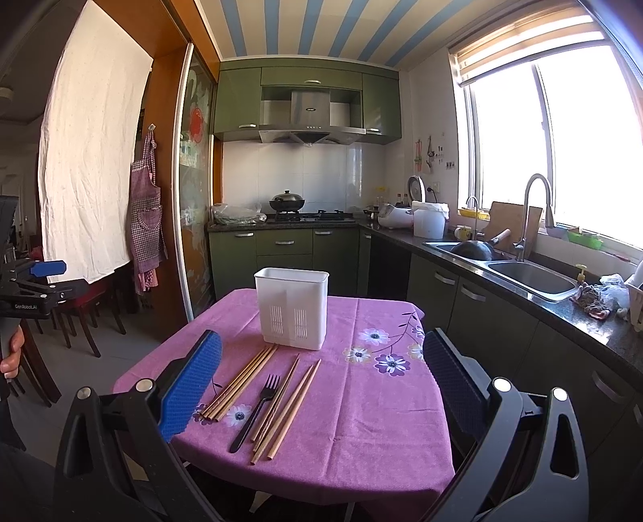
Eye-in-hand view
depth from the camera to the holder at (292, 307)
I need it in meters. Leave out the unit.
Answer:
0.479
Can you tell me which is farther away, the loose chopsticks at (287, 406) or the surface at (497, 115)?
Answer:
surface at (497, 115)
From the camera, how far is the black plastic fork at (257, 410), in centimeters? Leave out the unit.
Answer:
33.1
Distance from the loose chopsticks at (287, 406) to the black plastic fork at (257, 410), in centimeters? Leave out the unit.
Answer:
4.9
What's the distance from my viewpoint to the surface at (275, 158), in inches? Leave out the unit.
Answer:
91.0
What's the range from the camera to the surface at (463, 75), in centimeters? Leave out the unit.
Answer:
123.3
